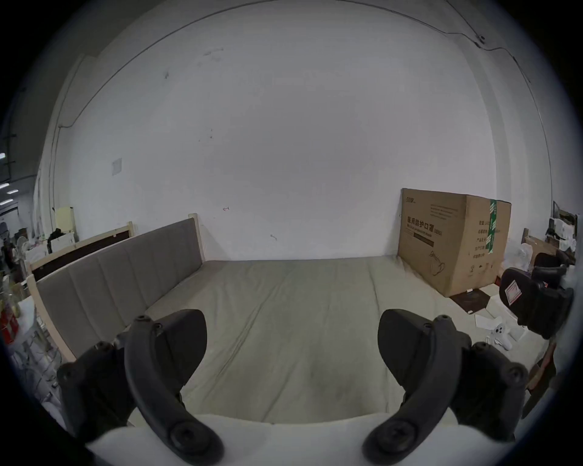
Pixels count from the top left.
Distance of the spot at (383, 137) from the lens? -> 96.3 cm.
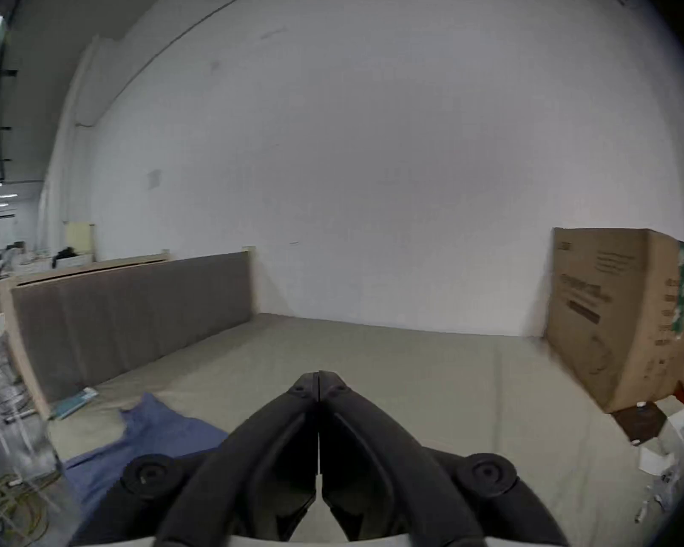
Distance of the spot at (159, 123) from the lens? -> 145.2 cm.
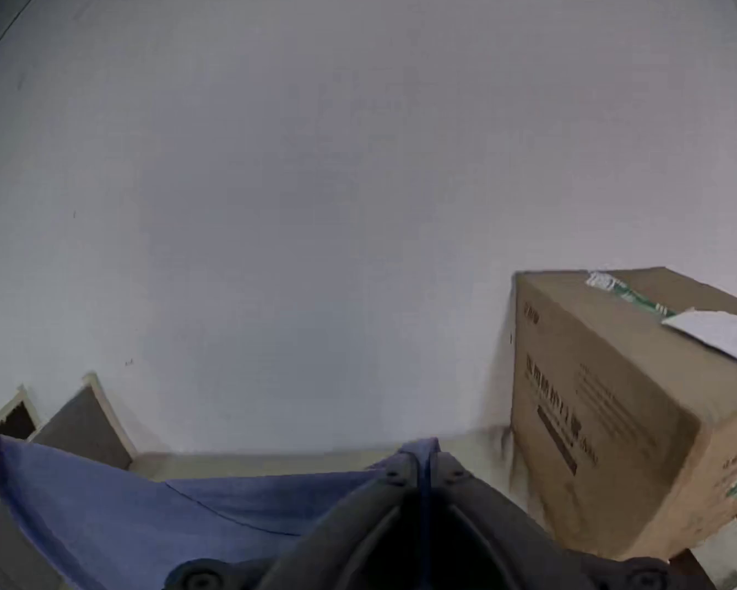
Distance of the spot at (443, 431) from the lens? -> 89.5 cm.
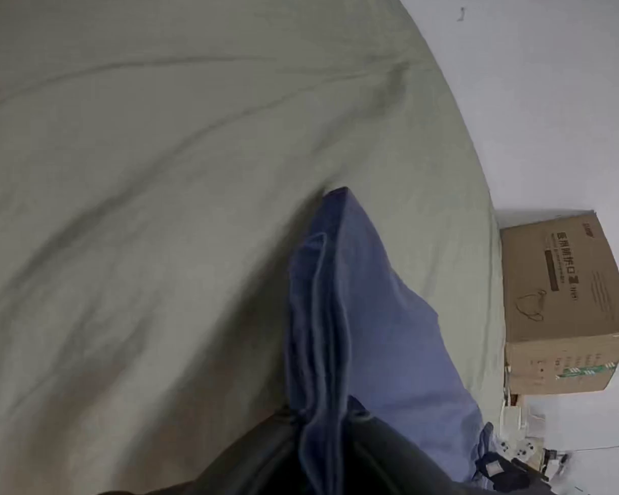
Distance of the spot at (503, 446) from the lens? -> 59.5 cm.
